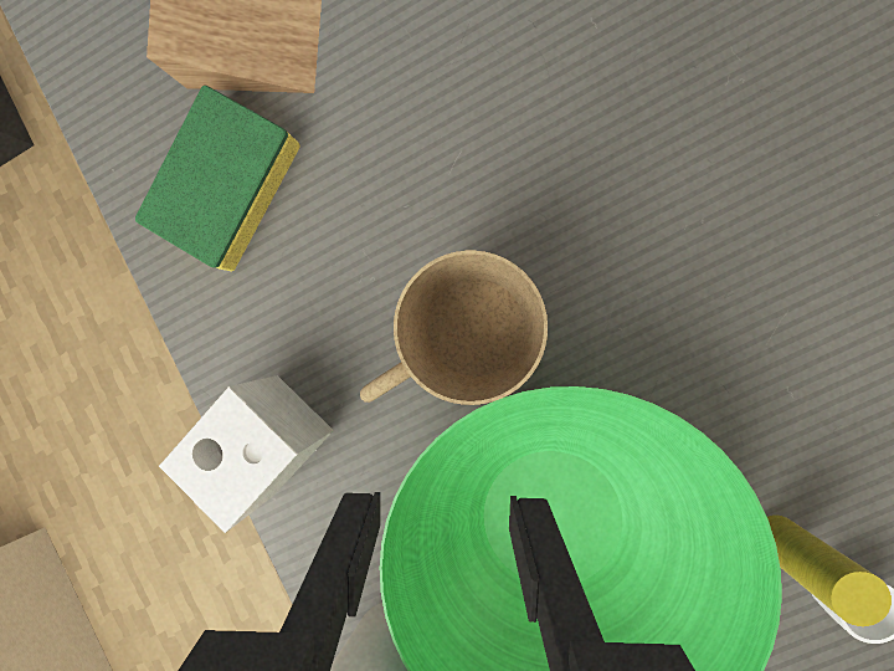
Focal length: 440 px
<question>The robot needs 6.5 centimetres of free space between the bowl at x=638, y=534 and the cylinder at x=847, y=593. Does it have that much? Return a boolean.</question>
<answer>False</answer>
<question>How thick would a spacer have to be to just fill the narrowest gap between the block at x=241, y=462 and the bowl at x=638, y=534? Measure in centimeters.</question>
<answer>6.9 centimetres.</answer>
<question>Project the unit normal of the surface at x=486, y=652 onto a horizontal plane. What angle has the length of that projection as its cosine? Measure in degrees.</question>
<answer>36 deg.</answer>
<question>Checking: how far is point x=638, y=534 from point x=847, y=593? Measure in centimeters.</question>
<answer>10.3 centimetres.</answer>
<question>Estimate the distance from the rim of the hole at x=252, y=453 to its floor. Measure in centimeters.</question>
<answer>0.4 centimetres.</answer>
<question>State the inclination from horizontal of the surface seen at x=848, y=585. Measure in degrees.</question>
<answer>0 deg.</answer>
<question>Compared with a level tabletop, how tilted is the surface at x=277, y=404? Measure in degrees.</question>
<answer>90 deg.</answer>
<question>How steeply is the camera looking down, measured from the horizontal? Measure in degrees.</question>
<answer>84 deg.</answer>
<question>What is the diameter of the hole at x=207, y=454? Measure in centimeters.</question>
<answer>2.0 centimetres.</answer>
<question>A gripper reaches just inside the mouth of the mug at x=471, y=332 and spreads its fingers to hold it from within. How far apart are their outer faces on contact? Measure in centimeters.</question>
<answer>7.7 centimetres.</answer>
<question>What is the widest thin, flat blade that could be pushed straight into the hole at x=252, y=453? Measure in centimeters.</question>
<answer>1.3 centimetres.</answer>
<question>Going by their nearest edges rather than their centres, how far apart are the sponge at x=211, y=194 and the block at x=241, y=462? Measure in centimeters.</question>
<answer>8.5 centimetres.</answer>
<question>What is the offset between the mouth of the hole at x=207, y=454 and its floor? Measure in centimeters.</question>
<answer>2.4 centimetres.</answer>
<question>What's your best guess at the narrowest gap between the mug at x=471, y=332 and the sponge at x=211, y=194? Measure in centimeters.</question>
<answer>13.9 centimetres.</answer>
